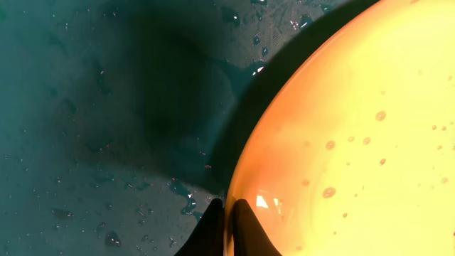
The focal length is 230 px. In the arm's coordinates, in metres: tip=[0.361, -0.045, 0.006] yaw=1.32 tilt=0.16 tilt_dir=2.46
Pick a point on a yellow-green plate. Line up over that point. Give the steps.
Yellow-green plate: at (341, 142)
Spot straight below the gripper: (225, 194)
Gap right in the picture ≈ 0.049 m
Gap up in the picture ≈ 0.027 m
Picture right, in the arm's axes = (cos(yaw), sin(yaw)) = (cos(1.32), sin(1.32)) = (0.248, 0.969)
Picture up, in the arm's axes = (-sin(yaw), cos(yaw)) = (-0.969, 0.248)
Move = gap right × picture right + gap up × picture up = 0.049 × (0.248, 0.969) + 0.027 × (-0.969, 0.248) = (-0.014, 0.054) m
Target = tip + move = (0.361, -0.045) + (-0.014, 0.054) = (0.347, 0.009) m
Length of the move = √((-0.014)² + 0.054²) = 0.056 m
Lined up before moving (within 0.02 m)? 0.056 ≥ 0.02, so no
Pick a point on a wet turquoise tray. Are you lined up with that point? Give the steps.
Wet turquoise tray: at (84, 107)
Spot straight below the gripper: (225, 194)
Gap right in the picture ≈ -0.055 m
Gap up in the picture ≈ 0.041 m
Picture right, in the arm's axes = (cos(yaw), sin(yaw)) = (cos(1.32), sin(1.32)) = (0.248, 0.969)
Picture up, in the arm's axes = (-sin(yaw), cos(yaw)) = (-0.969, 0.248)
Move = gap right × picture right + gap up × picture up = -0.055 × (0.248, 0.969) + 0.041 × (-0.969, 0.248) = (-0.053, -0.043) m
Target = tip + move = (0.361, -0.045) + (-0.053, -0.043) = (0.308, -0.088) m
Length of the move = √((-0.053)² + (-0.043)²) = 0.068 m
Lined up (within 0.02 m)? 0.068 ≥ 0.02, so no
